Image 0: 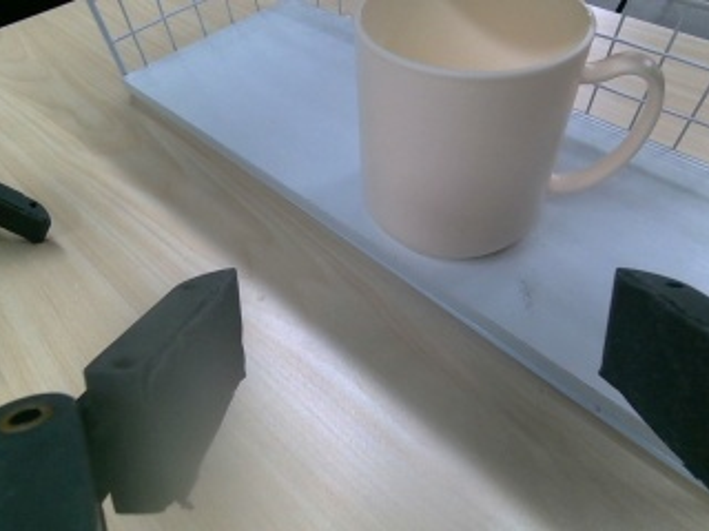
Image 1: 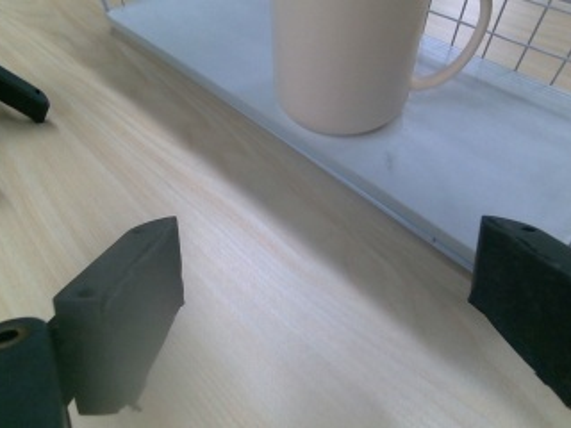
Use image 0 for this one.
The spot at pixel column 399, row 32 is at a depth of 191 mm.
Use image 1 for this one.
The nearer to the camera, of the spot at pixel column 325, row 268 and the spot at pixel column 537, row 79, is the spot at pixel column 325, row 268.
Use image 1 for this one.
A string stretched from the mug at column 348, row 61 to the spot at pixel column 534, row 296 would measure 146 mm.
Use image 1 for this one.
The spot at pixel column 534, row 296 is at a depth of 78 mm.
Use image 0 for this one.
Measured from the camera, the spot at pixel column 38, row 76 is 366 mm away.
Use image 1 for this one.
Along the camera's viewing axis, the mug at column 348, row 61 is 189 mm out.
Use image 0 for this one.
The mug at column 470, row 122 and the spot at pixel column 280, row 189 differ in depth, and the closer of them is the mug at column 470, row 122.
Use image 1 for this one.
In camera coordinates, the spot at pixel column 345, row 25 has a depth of 175 mm.
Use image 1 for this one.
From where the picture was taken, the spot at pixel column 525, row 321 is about 81 mm away.
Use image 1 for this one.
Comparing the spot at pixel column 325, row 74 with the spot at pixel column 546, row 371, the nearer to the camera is the spot at pixel column 546, row 371.
